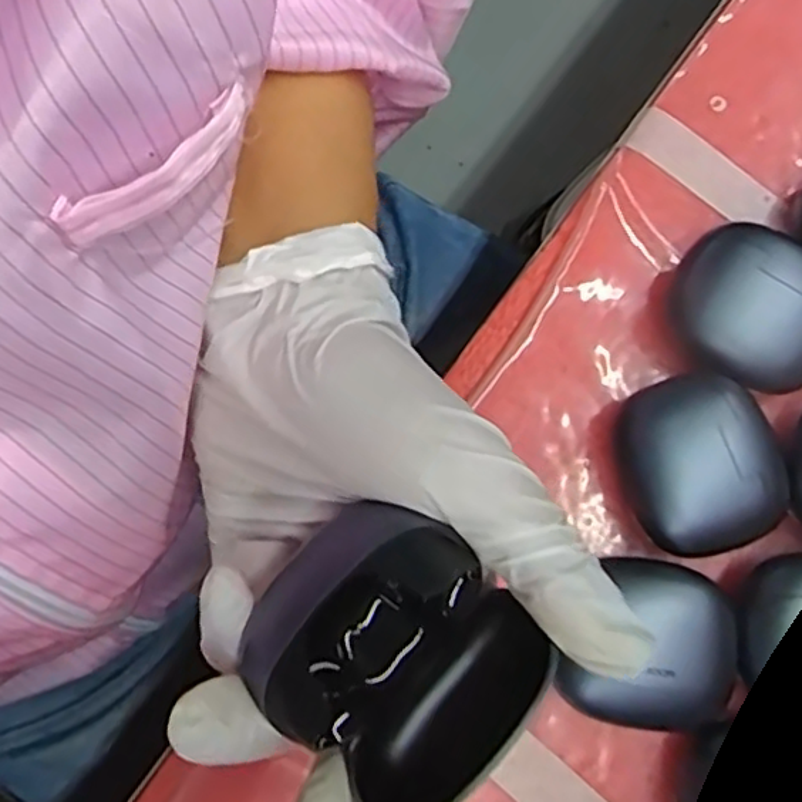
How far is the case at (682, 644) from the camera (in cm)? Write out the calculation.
Endpoints: (558, 660), (737, 660)
Physical span ~ 5.7 cm
Span in pixels = 737 - 558 = 179 px
Focal length ~ 790 px
Depth = focal length * physical span / span in pixels = 790 * 5.7 / 179 = 25.2 cm
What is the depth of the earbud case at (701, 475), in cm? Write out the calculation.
Endpoints: (699, 371), (699, 557)
Physical span ~ 6.1 cm
Span in pixels = 557 - 371 = 186 px
Depth = focal length * physical span / span in pixels = 790 * 6.1 / 186 = 25.9 cm
